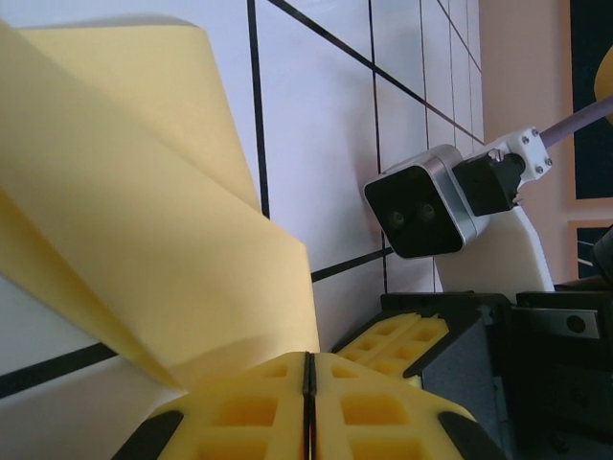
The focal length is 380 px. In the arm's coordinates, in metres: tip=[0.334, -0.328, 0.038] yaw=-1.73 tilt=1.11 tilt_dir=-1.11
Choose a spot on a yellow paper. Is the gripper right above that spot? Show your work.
Yellow paper: pixel (203, 280)
Going straight down, the gripper lands at: (232, 356)
Gap right in the image ≈ -0.013 m
Gap up in the image ≈ 0.022 m
Image right, in the arm's axes = (cos(yaw), sin(yaw)) = (cos(-1.73), sin(-1.73)) = (-0.159, -0.987)
Image up, in the arm's axes = (-sin(yaw), cos(yaw)) = (0.987, -0.159)
Move = gap right × image right + gap up × image up = -0.013 × (-0.159, -0.987) + 0.022 × (0.987, -0.159) = (0.024, 0.009) m
New position = tip + move = (0.334, -0.328) + (0.024, 0.009) = (0.358, -0.319) m
Length of the move = √(0.024² + 0.009²) = 0.026 m
Lined up (within 0.02 m)? 0.026 ≥ 0.02, so no
